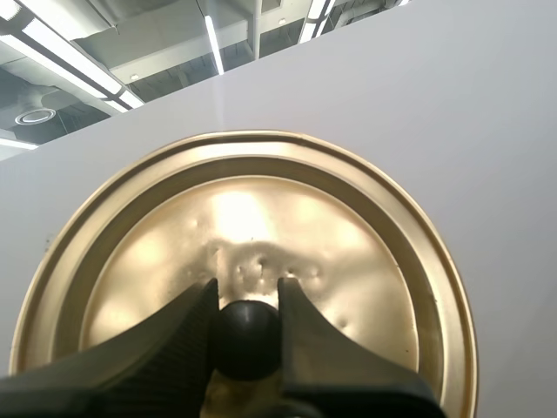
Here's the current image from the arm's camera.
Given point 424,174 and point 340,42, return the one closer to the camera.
point 424,174
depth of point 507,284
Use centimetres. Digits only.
28.3
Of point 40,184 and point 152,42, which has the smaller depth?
point 40,184
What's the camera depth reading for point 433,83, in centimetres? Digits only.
37.4
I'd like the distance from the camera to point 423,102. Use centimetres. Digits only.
36.4
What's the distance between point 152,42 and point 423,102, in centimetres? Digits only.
184.8
